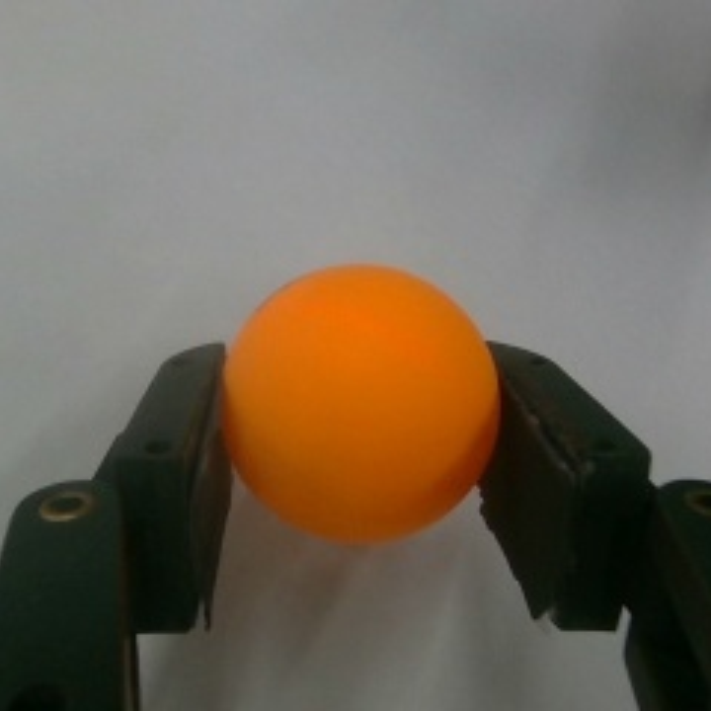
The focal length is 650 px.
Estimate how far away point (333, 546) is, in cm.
12.1
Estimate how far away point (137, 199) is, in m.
0.16
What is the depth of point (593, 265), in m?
0.17
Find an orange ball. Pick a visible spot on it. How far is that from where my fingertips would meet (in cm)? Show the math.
Where the fingertips would meet: at (345, 398), depth: about 11.4 cm
Orange ball: at (362, 377), depth: about 6.9 cm
Forward = object depth - fingertip depth = 6.9 - 11.4 = -4.5 cm
Right of the fingertips: about -0.2 cm
Down from the fingertips: about -0.5 cm
Straight-line distance = sqrt(forward^2 + right^2 + down^2) = sqrt((-4.5)^2 + (-0.2)^2 + (-0.5)^2) = 4.5 cm
